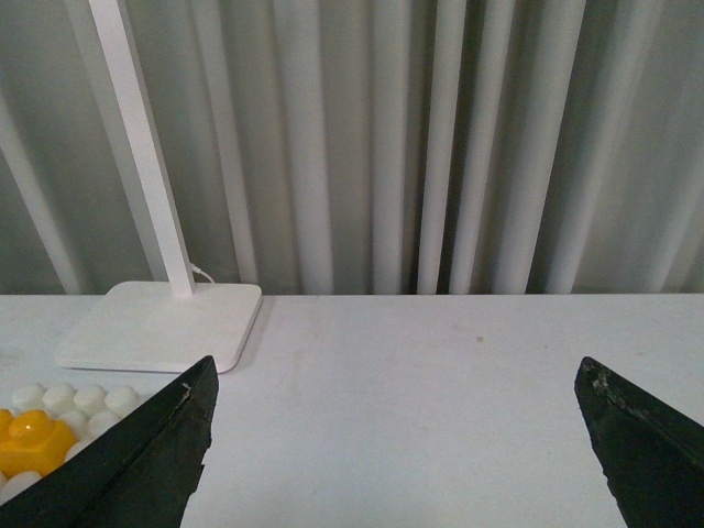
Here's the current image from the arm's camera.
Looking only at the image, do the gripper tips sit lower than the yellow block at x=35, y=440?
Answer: No.
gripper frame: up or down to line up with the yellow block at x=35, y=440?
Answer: Down.
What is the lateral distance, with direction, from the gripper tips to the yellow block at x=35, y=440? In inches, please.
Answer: Left by 10.2 inches.
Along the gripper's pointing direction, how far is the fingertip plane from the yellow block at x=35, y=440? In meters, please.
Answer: 0.152 meters.
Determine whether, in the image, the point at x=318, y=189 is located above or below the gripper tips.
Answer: Above.
